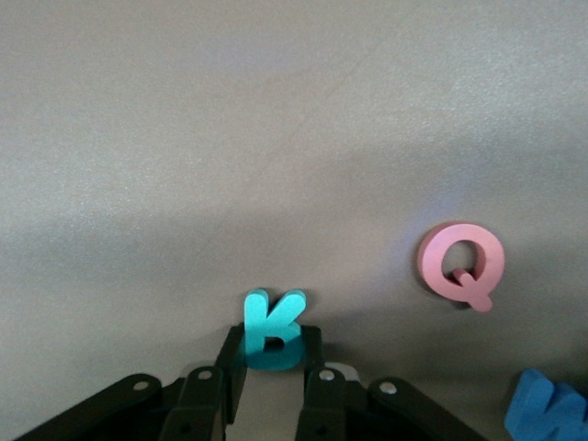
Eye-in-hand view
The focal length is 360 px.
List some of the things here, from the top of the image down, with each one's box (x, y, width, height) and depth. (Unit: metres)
pink letter Q: [418, 222, 87, 90], 0.141 m
blue foam letter: [244, 289, 62, 81], 0.148 m
blue foam letter: [504, 369, 84, 72], 0.147 m

